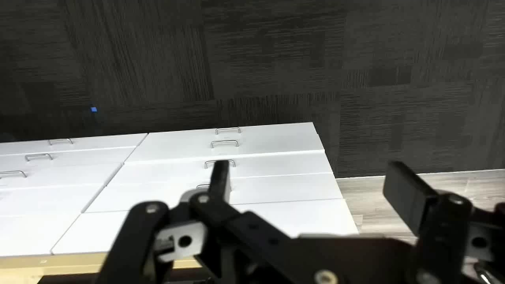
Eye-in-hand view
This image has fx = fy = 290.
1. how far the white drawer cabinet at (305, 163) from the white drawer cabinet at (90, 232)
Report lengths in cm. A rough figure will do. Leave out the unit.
69
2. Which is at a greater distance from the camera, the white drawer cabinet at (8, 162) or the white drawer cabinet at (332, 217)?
white drawer cabinet at (8, 162)
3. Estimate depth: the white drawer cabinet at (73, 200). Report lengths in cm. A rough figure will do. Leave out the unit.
94
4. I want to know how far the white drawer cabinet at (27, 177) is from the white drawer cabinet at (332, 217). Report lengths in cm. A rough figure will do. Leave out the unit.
114
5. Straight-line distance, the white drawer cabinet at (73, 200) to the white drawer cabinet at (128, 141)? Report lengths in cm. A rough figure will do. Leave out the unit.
46
